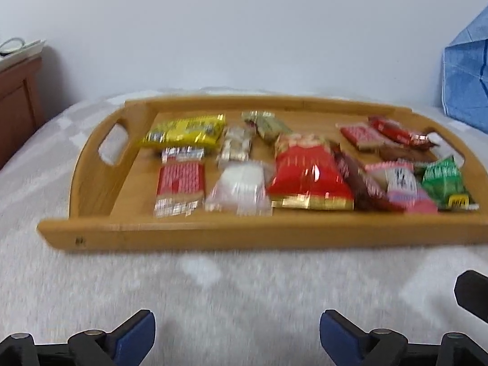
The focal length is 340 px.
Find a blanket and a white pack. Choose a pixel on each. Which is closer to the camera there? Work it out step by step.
Blanket: pixel (242, 281), depth ≈ 20.5 cm
White pack: pixel (242, 186), depth ≈ 23.6 cm
Depths: 20.5 < 23.6
Closer: blanket
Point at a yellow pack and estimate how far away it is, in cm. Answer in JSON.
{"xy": [187, 130], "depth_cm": 30.9}
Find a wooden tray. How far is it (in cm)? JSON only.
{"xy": [276, 231], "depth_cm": 20.8}
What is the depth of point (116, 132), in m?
0.33
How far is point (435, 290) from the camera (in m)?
0.20
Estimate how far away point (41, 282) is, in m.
0.20
